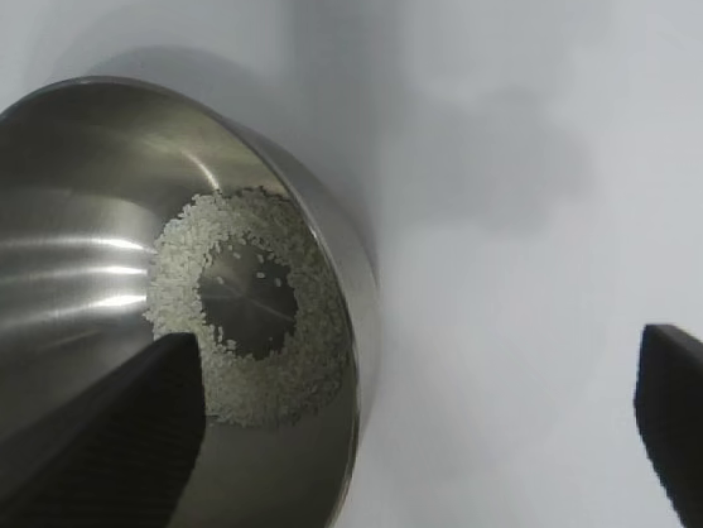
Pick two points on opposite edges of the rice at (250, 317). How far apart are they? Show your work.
Real size ≈ 12.3 cm
Opposite edges: (189, 203), (303, 416)
Size in pixels = sqrt((303 - 189)^2 + (416 - 203)^2) = 242 px
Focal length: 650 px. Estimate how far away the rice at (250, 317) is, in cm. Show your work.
Depth = focal length * real size / size in pixels = 650 * 12.3 / 242 = 33.0 cm
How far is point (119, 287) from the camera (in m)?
0.33
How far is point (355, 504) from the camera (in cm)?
32.9
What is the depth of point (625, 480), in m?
0.29
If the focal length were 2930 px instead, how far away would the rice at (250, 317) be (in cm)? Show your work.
Depth = focal length * real size / size in pixels = 2930 * 12.3 / 242 = 148.9 cm
